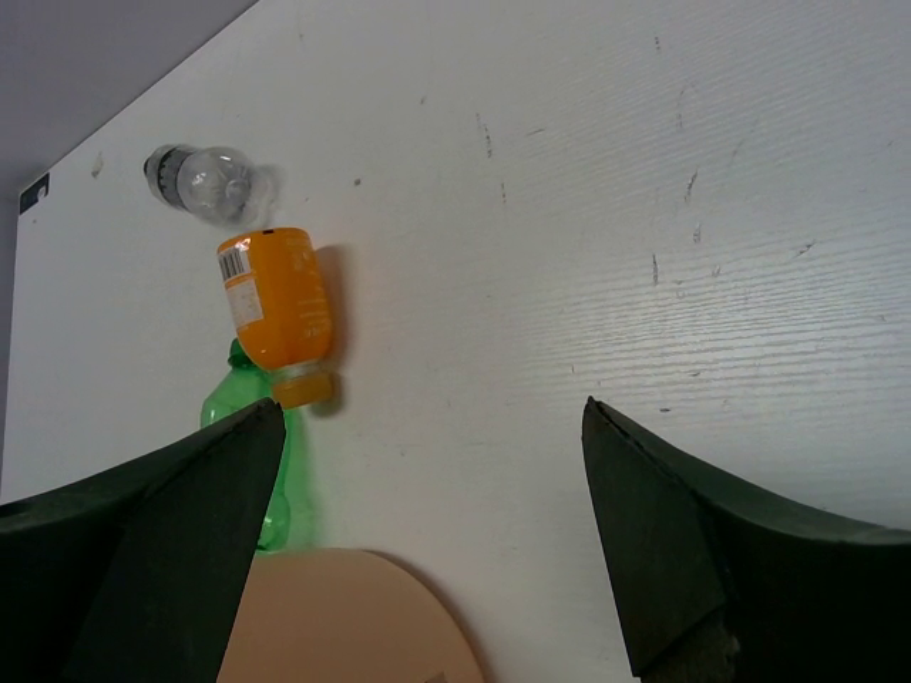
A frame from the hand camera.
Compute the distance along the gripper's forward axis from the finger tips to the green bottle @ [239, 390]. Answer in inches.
approximately 6.1 inches
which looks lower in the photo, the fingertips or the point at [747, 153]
the fingertips
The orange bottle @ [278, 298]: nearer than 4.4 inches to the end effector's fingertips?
no
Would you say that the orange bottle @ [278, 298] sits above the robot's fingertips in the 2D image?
yes
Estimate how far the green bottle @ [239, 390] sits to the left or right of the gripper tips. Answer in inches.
6.1 inches to the left
